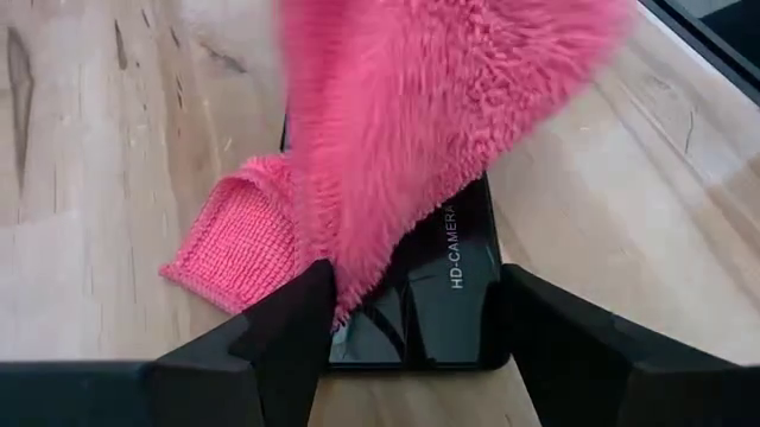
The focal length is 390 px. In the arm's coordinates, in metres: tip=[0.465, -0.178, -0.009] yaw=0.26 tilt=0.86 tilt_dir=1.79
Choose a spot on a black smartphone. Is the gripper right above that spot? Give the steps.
Black smartphone: pixel (439, 285)
Spot straight below the gripper: (419, 284)
Error right in the image ≈ 0.005 m
Error up in the image ≈ 0.000 m
Image right, in the arm's axes = (cos(yaw), sin(yaw)) = (cos(0.26), sin(0.26)) = (0.966, 0.257)
Image up, in the arm's axes = (-sin(yaw), cos(yaw)) = (-0.257, 0.966)
Move = error right · image right + error up · image up = 0.005 · (0.966, 0.257) + 0.000 · (-0.257, 0.966) = (0.005, 0.001) m
New position = tip + move = (0.465, -0.178) + (0.005, 0.001) = (0.470, -0.177) m
Distance to move = √(0.005² + 0.001²) = 0.005 m
Lined up (within 0.02 m)? 0.005 < 0.02, so yes
